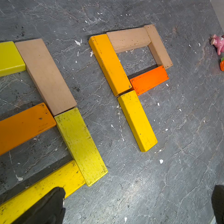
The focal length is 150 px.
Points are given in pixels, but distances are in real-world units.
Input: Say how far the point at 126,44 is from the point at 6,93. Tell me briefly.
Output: Close to 179 millimetres.
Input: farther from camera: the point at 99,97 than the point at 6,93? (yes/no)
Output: Yes
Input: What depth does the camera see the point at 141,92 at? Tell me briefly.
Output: The depth is 254 millimetres.
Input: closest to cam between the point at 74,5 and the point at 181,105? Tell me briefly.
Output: It's the point at 74,5.
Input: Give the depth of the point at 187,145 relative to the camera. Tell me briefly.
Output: Roughly 287 millimetres.
